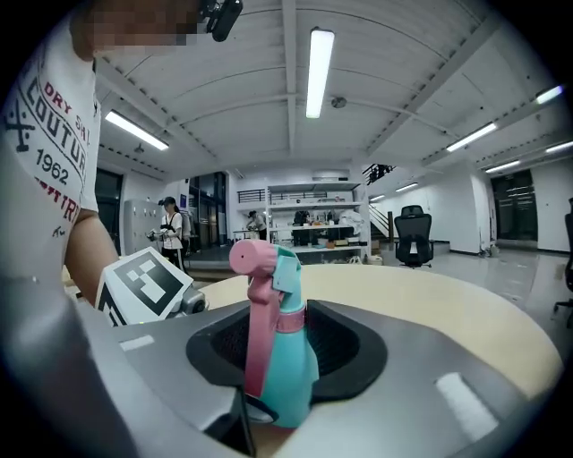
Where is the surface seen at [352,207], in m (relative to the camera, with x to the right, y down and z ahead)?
(1.457, -0.522, 2.807)

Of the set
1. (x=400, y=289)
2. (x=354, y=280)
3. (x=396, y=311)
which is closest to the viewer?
(x=396, y=311)

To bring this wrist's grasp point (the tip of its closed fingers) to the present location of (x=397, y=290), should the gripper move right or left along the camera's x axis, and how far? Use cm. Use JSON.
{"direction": "right", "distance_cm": 38.3}

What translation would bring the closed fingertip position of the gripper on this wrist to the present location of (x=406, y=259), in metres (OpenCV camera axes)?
(1.694, 0.346, 1.403)

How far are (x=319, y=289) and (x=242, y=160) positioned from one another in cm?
335.1

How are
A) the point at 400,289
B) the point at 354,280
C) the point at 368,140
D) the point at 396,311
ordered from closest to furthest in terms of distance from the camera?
1. the point at 396,311
2. the point at 400,289
3. the point at 354,280
4. the point at 368,140

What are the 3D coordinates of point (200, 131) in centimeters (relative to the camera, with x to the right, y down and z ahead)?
(-159.5, -185.9, 193.3)

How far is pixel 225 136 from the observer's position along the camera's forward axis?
221.5cm

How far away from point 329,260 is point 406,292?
106.40 inches

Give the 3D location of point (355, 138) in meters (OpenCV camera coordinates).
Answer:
(1.498, -2.022, 2.399)

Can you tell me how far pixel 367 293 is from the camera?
0.387 meters

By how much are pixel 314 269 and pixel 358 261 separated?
1962mm

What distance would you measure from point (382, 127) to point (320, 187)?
180.2 cm

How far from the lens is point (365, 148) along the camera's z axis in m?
2.726

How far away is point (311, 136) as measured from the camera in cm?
244.7

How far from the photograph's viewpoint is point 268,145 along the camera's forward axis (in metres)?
2.700

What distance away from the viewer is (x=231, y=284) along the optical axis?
1.767ft

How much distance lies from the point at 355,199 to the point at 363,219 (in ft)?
2.189

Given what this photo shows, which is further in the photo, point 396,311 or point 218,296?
point 218,296

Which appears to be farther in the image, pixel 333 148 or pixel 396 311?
pixel 333 148

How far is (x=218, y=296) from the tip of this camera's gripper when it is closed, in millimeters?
436

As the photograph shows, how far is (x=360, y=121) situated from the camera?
1.888 m

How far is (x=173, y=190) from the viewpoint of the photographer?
3.461m

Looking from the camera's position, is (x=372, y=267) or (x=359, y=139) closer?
(x=372, y=267)

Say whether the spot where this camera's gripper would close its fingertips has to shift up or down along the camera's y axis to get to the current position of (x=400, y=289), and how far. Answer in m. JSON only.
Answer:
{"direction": "down", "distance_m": 0.145}

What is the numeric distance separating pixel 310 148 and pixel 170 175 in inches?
154.19

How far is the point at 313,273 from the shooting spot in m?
0.651
